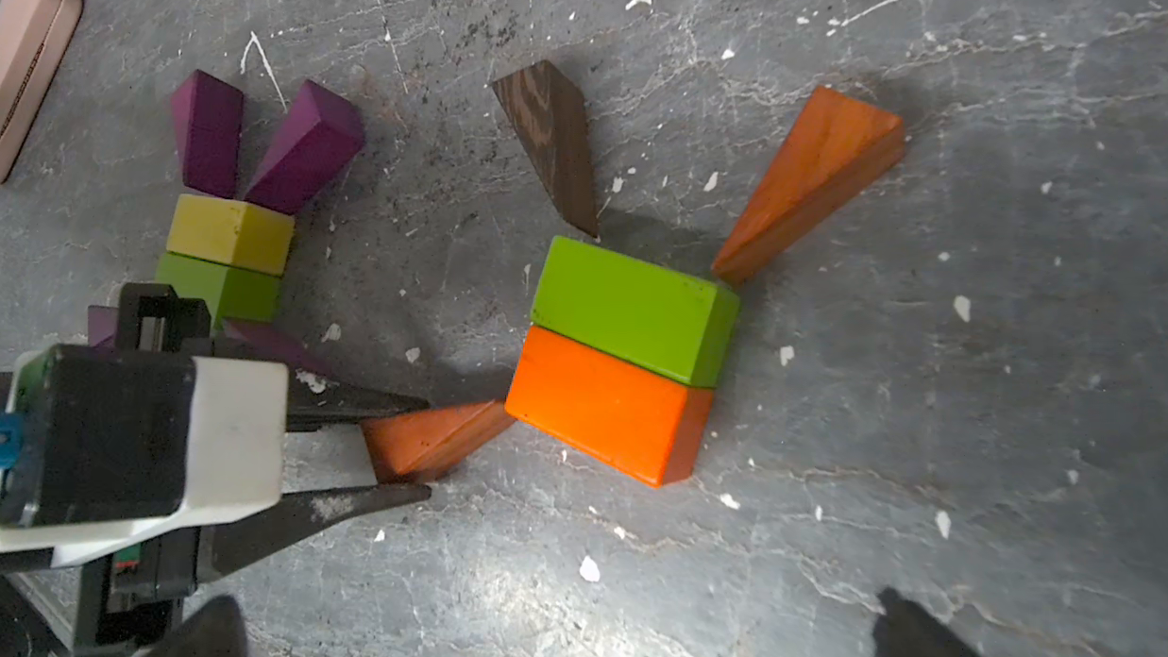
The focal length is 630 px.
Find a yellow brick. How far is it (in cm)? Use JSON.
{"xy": [236, 233], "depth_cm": 30.3}
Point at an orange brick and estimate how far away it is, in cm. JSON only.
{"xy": [607, 407], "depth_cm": 19.7}
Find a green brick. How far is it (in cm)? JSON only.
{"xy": [657, 316], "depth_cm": 19.4}
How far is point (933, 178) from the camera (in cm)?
19.1
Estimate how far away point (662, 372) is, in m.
0.191
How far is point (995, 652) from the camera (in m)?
0.165
